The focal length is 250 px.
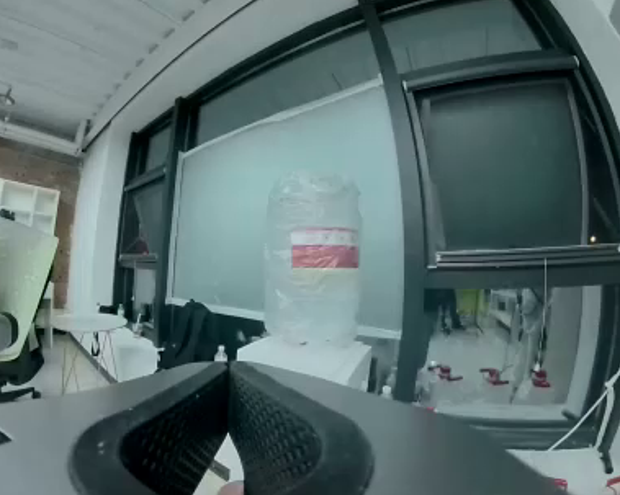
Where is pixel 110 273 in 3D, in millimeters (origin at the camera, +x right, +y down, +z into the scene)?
(-2020, 293, 1984)

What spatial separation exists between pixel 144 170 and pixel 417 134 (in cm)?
255.1

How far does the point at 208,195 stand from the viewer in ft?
5.367

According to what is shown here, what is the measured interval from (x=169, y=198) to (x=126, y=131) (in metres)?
1.395

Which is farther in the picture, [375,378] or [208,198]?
[208,198]

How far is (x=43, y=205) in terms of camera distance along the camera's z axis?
1852 millimetres

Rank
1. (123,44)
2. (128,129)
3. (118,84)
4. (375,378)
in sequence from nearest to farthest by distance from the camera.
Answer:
(375,378) → (123,44) → (118,84) → (128,129)

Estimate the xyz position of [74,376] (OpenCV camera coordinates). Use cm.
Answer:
(-195.3, 120.4, 136.7)

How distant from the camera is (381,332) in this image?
1.100 metres

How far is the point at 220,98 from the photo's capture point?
1.794 m

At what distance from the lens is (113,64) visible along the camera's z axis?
147.3 cm

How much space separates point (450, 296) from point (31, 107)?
4.208 m

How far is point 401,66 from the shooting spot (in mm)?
1194

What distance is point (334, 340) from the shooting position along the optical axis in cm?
64.6

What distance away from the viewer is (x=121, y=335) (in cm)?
166.4

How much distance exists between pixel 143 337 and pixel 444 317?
2142mm

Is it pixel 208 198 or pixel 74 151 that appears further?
pixel 74 151

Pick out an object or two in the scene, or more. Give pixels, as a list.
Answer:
- office chair [2,262]
